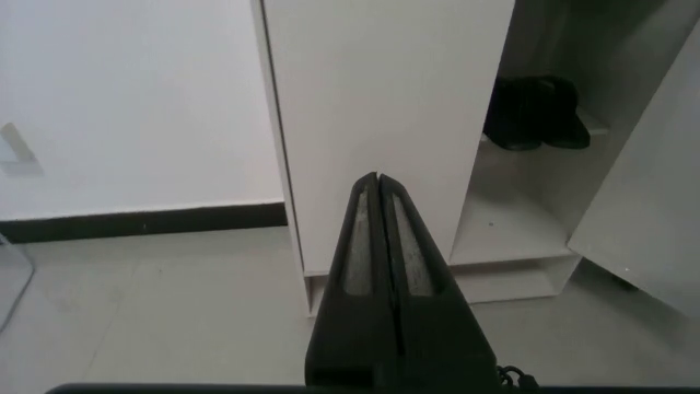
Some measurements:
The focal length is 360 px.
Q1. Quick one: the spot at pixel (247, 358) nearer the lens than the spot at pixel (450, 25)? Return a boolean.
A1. false

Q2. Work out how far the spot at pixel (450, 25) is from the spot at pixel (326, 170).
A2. approx. 0.248 meters

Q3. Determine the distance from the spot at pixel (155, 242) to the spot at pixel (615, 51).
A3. approx. 1.108 meters

